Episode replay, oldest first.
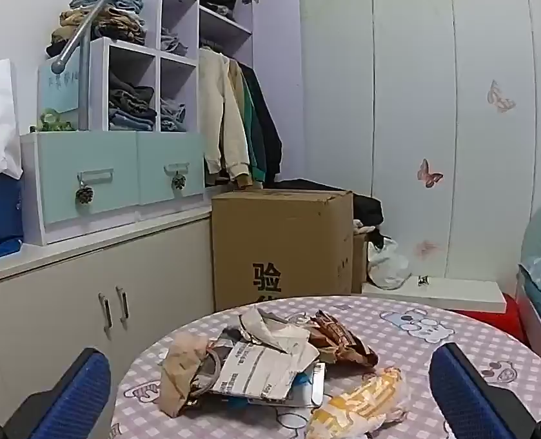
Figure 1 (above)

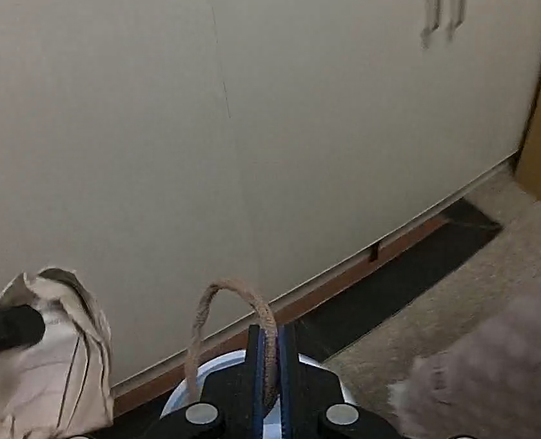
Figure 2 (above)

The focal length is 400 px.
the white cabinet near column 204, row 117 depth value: 45.3 centimetres
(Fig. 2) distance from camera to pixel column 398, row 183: 75.8 centimetres
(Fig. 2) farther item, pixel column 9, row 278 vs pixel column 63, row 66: pixel column 9, row 278
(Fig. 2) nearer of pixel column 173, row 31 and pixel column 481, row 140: pixel column 173, row 31
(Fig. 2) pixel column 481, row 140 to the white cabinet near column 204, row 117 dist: 71.4 centimetres
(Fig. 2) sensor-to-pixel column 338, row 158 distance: 62.1 centimetres
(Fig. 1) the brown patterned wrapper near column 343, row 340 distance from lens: 46.9 centimetres
